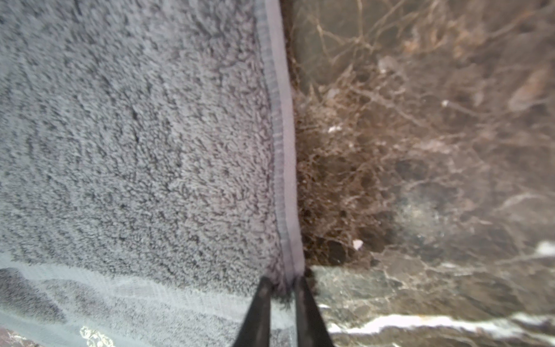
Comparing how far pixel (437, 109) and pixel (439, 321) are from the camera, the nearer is pixel (437, 109).
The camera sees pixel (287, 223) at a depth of 9.2 cm.
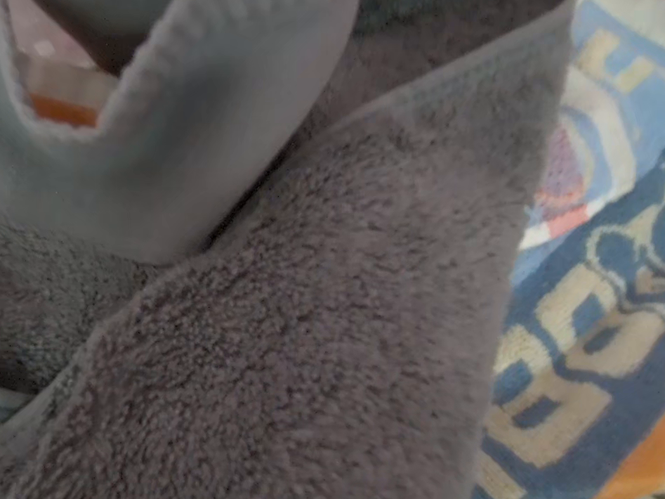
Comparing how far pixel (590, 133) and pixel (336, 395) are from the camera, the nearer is pixel (336, 395).
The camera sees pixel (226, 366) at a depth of 8.9 cm.
